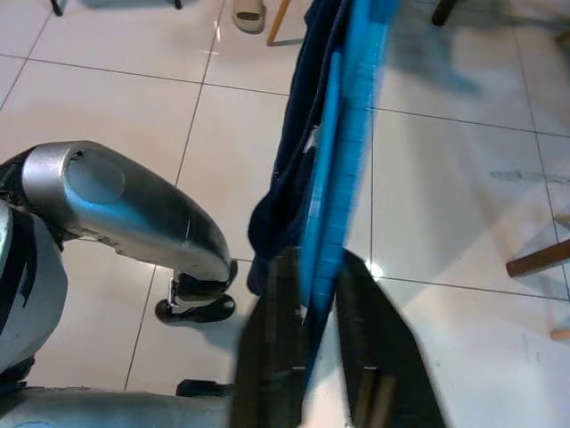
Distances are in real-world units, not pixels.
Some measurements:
* **Distance (the point at (61, 266), the point at (60, 189)):** 0.06 m
* **the point at (563, 213) distance from lens:** 1.03 m
* **straight-line distance the point at (210, 34) to the point at (463, 263):** 1.14 m
* **the point at (463, 263) z distance from camera:** 0.95 m
* **camera range to the point at (203, 360):** 0.80 m
